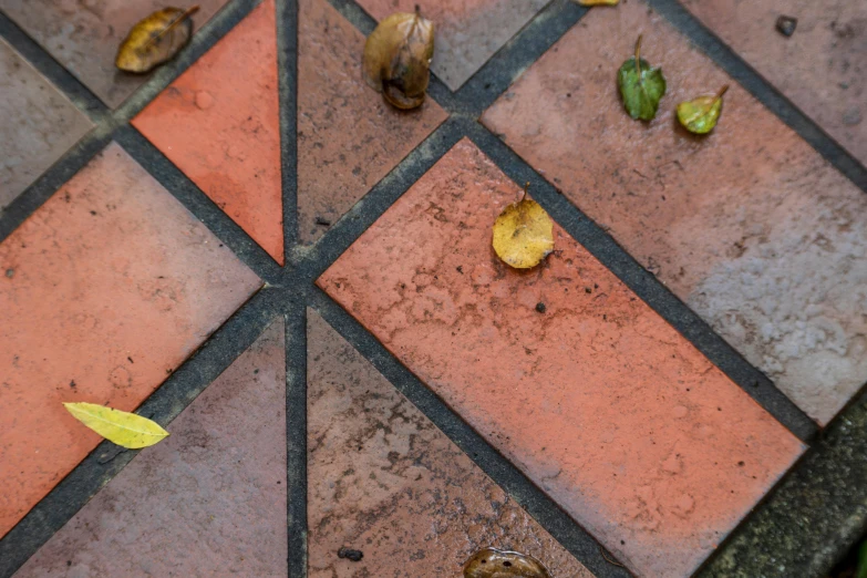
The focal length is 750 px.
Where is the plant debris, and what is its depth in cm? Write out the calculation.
Pixel: (117, 425)
Edges: (63, 404), (161, 440)
Size in the image = √((161 - 63)² + (440 - 404)²) = 104 px
True size ≈ 4.9 cm
Distance = focal length · true size / size in the image = 750 · 4.9 / 104 = 35.3 cm
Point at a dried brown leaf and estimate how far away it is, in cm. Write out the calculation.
Pixel: (400, 59)
Edges: (396, 106), (404, 12)
Size in the image = √((404 - 396)² + (106 - 12)²) = 94 px
True size ≈ 4.5 cm
Distance = focal length · true size / size in the image = 750 · 4.5 / 94 = 35.9 cm
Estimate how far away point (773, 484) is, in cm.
36.1
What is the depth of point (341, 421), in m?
0.359
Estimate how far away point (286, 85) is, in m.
0.366
